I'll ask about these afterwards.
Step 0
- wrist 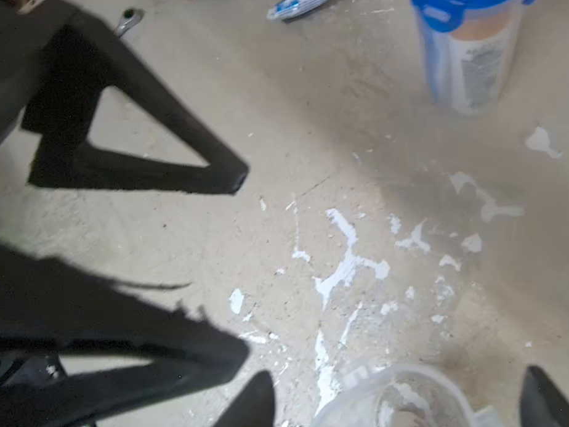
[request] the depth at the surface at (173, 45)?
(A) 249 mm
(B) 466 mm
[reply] B
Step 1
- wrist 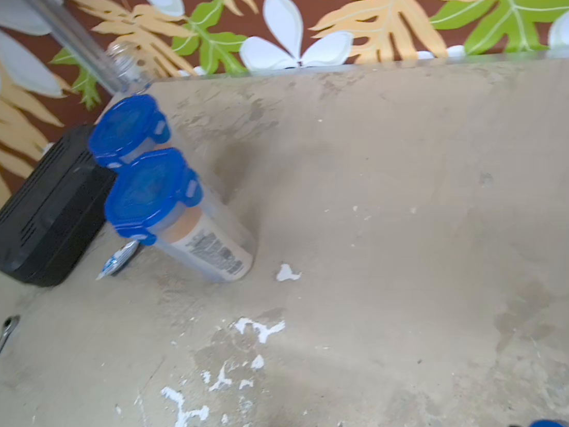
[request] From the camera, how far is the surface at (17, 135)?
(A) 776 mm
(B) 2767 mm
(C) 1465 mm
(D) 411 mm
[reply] A
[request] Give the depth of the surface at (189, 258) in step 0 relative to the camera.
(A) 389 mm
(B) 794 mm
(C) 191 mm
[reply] A
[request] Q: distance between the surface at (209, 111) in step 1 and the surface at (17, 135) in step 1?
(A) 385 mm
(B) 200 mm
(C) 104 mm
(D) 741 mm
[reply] A
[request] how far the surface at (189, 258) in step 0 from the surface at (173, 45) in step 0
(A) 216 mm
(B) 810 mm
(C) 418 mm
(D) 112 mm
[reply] A
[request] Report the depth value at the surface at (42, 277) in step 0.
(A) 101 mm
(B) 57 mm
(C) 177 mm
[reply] A
